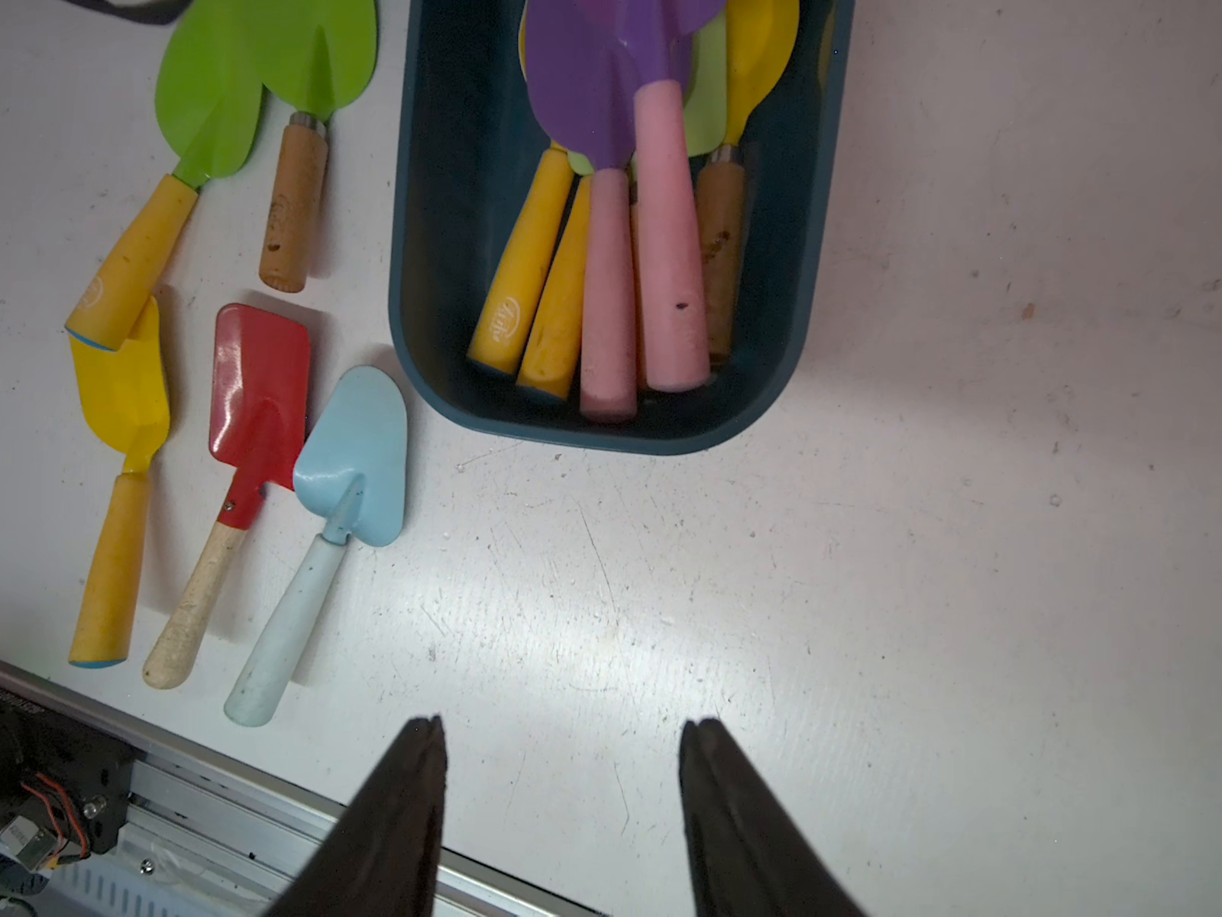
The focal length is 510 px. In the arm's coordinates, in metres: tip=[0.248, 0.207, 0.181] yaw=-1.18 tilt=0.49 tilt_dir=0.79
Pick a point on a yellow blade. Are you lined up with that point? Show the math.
Yellow blade: at (121, 377)
Going straight down, the gripper lands at: (646, 558)
Error right in the image ≈ -0.319 m
Error up in the image ≈ 0.092 m
Image right, in the arm's axes = (cos(yaw), sin(yaw)) = (cos(-1.18), sin(-1.18)) = (0.381, -0.925)
Image up, in the arm's axes = (-sin(yaw), cos(yaw)) = (0.925, 0.381)
Move = error right × image right + error up × image up = -0.319 × (0.381, -0.925) + 0.092 × (0.925, 0.381) = (-0.036, 0.330) m
Goal = tip + move = (0.248, 0.207) + (-0.036, 0.330) = (0.212, 0.537) m
Length of the move = √((-0.036)² + 0.330²) = 0.332 m
Lined up (within 0.02 m)? 0.332 ≥ 0.02, so no
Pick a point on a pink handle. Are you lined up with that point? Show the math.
Pink handle: at (671, 284)
Going straight down, the gripper lands at: (646, 558)
Error right in the image ≈ 0.014 m
Error up in the image ≈ 0.111 m
Image right, in the arm's axes = (cos(yaw), sin(yaw)) = (cos(-1.18), sin(-1.18)) = (0.381, -0.925)
Image up, in the arm's axes = (-sin(yaw), cos(yaw)) = (0.925, 0.381)
Move = error right × image right + error up × image up = 0.014 × (0.381, -0.925) + 0.111 × (0.925, 0.381) = (0.108, 0.029) m
Goal = tip + move = (0.248, 0.207) + (0.108, 0.029) = (0.356, 0.236) m
Length of the move = √(0.108² + 0.029²) = 0.112 m
Lined up (within 0.02 m)? 0.112 ≥ 0.02, so no
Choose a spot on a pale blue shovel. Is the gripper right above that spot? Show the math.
Pale blue shovel: at (350, 463)
Going straight down, the gripper lands at: (646, 558)
Error right in the image ≈ -0.165 m
Error up in the image ≈ 0.044 m
Image right, in the arm's axes = (cos(yaw), sin(yaw)) = (cos(-1.18), sin(-1.18)) = (0.381, -0.925)
Image up, in the arm's axes = (-sin(yaw), cos(yaw)) = (0.925, 0.381)
Move = error right × image right + error up × image up = -0.165 × (0.381, -0.925) + 0.044 × (0.925, 0.381) = (-0.022, 0.169) m
Goal = tip + move = (0.248, 0.207) + (-0.022, 0.169) = (0.226, 0.376) m
Length of the move = √((-0.022)² + 0.169²) = 0.170 m
Lined up (within 0.02 m)? 0.170 ≥ 0.02, so no
